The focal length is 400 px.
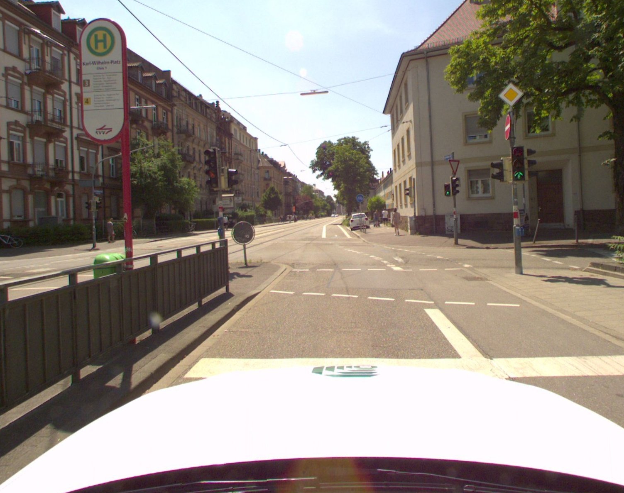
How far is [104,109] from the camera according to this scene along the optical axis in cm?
453

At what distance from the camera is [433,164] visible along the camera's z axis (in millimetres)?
22133

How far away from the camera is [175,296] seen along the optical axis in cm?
569

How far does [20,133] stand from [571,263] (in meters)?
33.2

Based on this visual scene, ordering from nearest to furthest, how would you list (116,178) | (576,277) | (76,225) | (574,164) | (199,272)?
(199,272)
(576,277)
(574,164)
(76,225)
(116,178)

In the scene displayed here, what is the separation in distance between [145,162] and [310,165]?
92.7 feet

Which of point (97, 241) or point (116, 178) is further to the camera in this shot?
point (116, 178)

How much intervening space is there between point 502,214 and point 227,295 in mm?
17808

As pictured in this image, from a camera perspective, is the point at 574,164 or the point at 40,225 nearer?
the point at 574,164

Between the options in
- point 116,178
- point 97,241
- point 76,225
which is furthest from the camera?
point 116,178

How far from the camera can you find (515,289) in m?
7.73

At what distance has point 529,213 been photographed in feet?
65.8

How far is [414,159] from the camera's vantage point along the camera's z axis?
75.3 feet

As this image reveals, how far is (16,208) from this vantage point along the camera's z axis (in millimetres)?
28383

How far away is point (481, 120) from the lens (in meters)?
15.5

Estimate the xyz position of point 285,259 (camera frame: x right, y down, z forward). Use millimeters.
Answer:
(-832, 410, 13380)

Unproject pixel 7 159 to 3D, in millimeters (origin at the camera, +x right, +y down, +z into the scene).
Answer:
(-19713, -5668, 27288)

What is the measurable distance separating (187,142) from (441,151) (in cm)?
4292

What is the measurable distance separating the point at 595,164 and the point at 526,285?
47.7ft

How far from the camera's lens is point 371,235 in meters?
26.6

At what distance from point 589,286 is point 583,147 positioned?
579 inches

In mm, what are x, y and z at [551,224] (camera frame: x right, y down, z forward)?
(12604, -1146, 20200)

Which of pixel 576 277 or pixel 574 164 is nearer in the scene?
pixel 576 277
